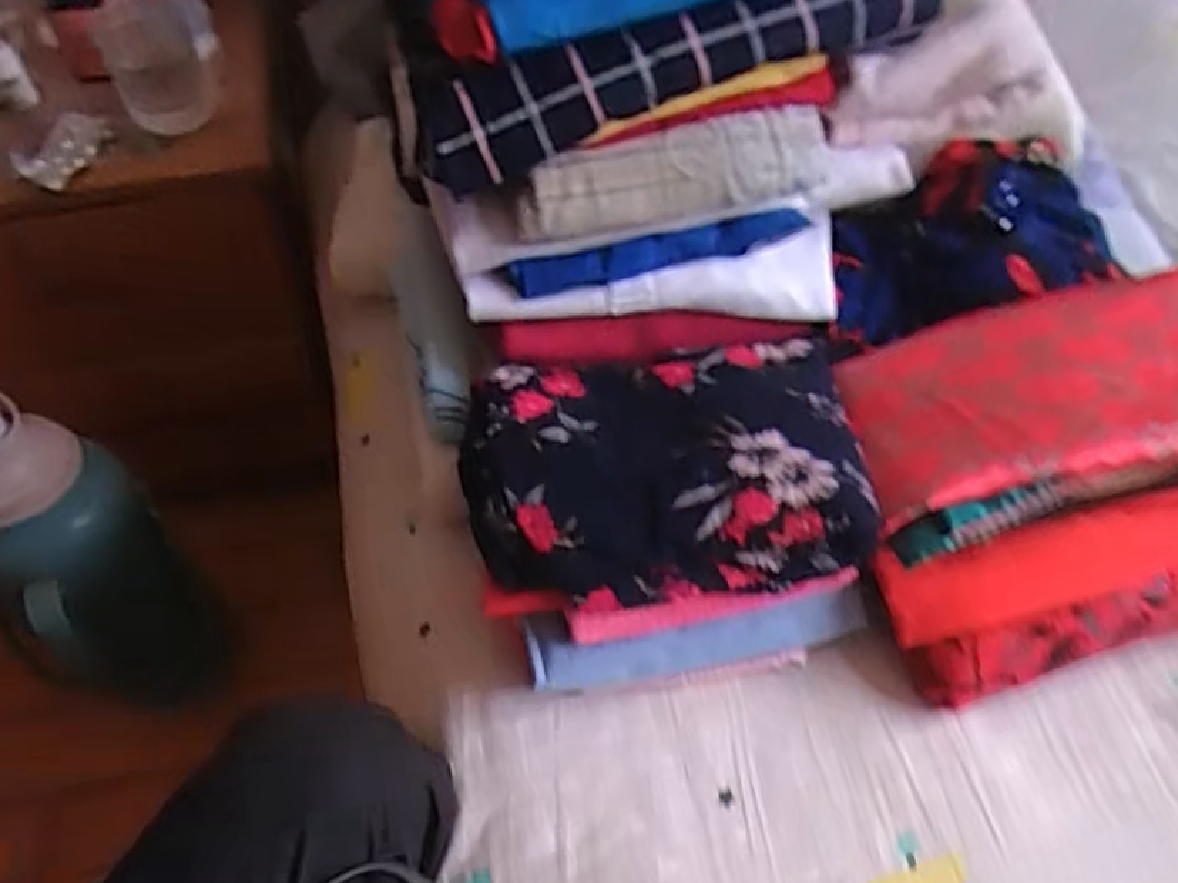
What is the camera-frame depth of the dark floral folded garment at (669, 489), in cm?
57.0
